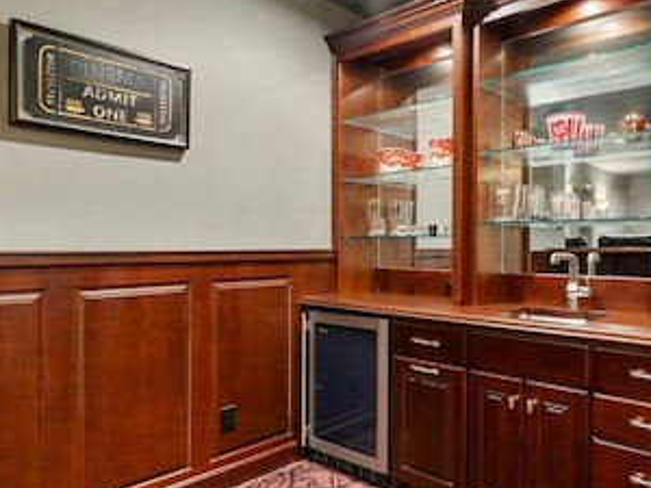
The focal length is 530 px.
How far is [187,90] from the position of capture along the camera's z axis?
8.96 feet

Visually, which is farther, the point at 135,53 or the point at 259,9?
the point at 259,9

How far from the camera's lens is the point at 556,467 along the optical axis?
196 centimetres

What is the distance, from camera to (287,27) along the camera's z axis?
3187 mm

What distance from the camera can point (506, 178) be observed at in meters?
2.82

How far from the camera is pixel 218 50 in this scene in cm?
288

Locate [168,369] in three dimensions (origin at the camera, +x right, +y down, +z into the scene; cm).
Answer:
(-72, 60, 265)

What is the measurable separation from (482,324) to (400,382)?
22.7 inches

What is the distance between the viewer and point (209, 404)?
278cm

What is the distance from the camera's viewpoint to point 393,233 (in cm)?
341

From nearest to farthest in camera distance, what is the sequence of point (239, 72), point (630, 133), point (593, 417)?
point (593, 417) → point (630, 133) → point (239, 72)

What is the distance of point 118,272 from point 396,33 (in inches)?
76.3

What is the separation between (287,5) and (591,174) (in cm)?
198

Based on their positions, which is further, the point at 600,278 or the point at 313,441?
the point at 313,441

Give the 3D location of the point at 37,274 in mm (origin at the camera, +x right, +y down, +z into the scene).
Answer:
(-1121, 123, 2314)

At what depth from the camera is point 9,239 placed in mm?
2288

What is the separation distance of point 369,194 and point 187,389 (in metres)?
1.64

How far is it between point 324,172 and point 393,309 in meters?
1.12

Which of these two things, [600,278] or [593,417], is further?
[600,278]

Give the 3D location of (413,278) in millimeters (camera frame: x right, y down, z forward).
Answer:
(575, 219, 3300)

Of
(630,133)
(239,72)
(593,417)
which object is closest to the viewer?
(593,417)

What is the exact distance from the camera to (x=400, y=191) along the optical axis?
11.2 feet

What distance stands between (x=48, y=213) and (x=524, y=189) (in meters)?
2.25
